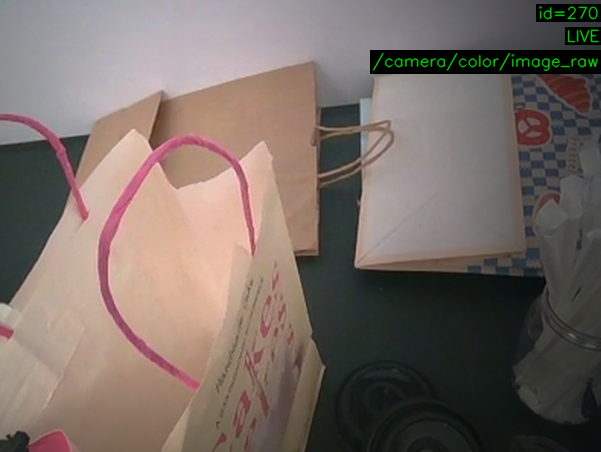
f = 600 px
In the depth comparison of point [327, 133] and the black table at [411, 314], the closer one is the black table at [411, 314].
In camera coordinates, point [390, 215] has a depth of 58.4 cm.
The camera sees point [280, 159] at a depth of 65.7 cm.
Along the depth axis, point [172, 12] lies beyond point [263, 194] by 38.3 cm.
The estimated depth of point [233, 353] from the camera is 26.4 cm.
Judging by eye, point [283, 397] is 38.4 cm from the camera.
